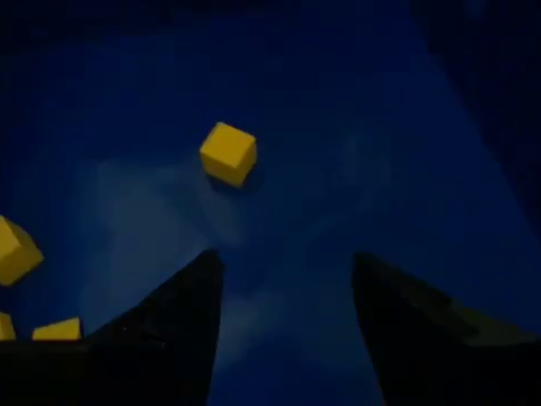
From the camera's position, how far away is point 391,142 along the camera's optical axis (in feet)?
0.948

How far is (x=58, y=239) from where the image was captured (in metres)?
0.259

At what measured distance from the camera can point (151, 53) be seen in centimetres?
33.4

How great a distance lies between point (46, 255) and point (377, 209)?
0.240 meters

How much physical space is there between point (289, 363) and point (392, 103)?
0.215m

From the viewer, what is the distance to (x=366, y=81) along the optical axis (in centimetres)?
31.4

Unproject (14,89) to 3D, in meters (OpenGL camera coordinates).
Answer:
(-0.231, 0.102, -0.315)

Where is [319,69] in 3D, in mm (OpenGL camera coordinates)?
(42, 116, -321)

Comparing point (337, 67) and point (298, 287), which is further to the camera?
point (337, 67)

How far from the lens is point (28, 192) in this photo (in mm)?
276

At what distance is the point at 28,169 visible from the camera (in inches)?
11.20

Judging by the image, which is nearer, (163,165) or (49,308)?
(49,308)

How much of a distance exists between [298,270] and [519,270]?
142mm

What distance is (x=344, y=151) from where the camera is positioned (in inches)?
11.29

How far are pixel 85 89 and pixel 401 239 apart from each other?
0.956 feet

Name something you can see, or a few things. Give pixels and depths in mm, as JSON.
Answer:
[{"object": "yellow cube", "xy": [228, 152], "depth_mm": 255}]

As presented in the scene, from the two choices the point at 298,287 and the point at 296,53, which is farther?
the point at 296,53

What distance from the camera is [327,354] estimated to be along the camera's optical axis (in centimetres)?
22.6
